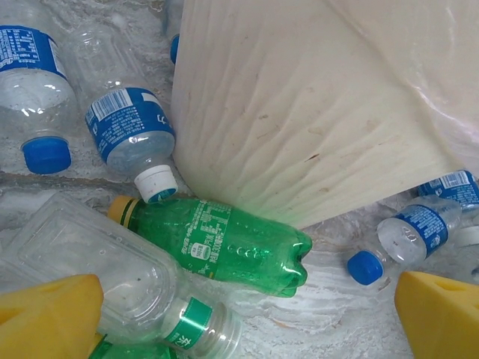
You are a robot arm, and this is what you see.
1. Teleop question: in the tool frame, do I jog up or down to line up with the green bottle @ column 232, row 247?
down
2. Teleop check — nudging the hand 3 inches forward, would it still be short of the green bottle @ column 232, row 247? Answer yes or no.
yes
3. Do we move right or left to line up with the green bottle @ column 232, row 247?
left
